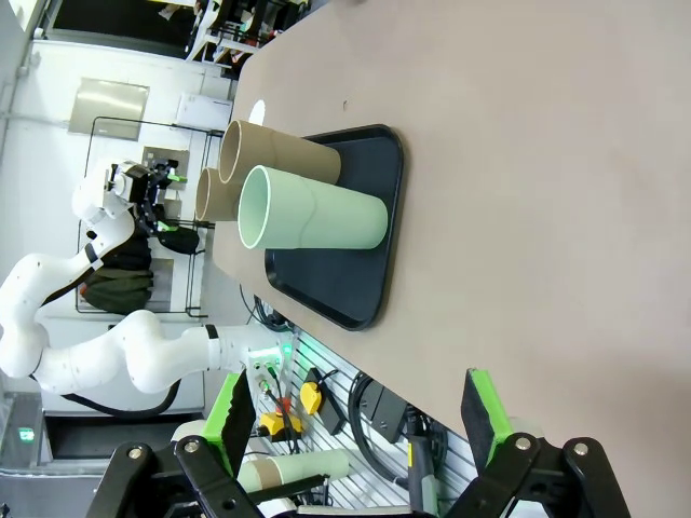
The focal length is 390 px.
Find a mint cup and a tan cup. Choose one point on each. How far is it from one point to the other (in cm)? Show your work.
Mint cup: at (288, 210), depth ~ 37.7 cm
Tan cup: at (251, 145), depth ~ 45.9 cm
Gap in the image plane ~ 11.5 cm
Depth gap = 45.9 - 37.7 = 8.2 cm
Distance = sqrt(gap in the image plane**2 + depth gap**2) = sqrt(11.5**2 + 8.2**2) = 14.1 cm
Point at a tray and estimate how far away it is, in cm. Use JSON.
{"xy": [339, 283], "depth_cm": 54.5}
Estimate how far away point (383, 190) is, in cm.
47.4
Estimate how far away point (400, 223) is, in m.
0.449
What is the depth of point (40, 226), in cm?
320.2
